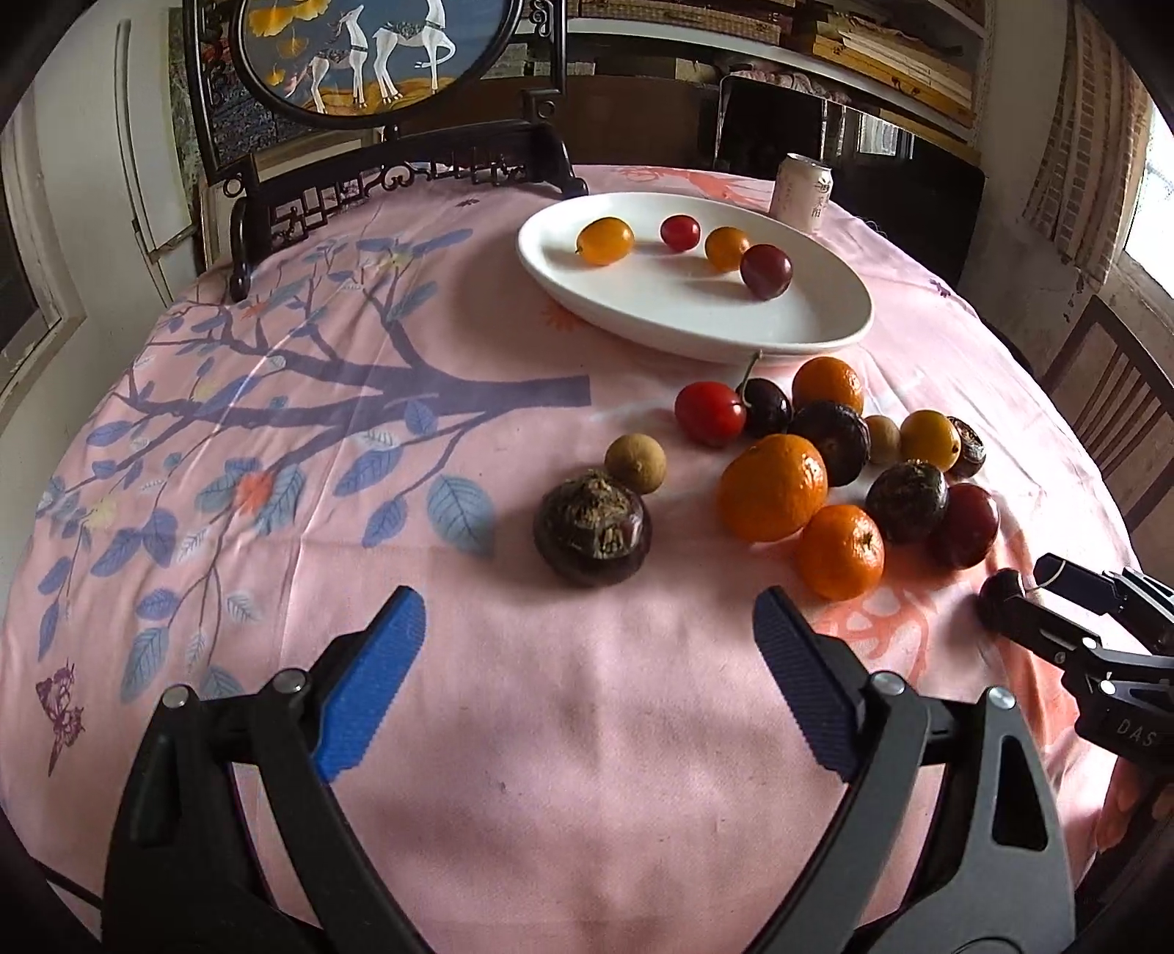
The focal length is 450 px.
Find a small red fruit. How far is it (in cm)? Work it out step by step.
Pixel: (711, 412)
Edge pixels: (675, 414), (745, 414)
Apparent size = 745 − 675 = 70 px
Physical size ≈ 3.2 cm
Depth = focal length × physical size / apparent size = 450 × 3.2 / 70 = 20.6 cm
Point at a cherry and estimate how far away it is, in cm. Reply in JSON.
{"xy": [679, 230], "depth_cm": 31.6}
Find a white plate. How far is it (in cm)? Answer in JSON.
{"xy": [662, 299], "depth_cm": 28.1}
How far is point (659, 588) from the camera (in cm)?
15.9
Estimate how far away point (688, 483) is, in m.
0.191
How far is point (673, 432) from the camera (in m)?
0.209
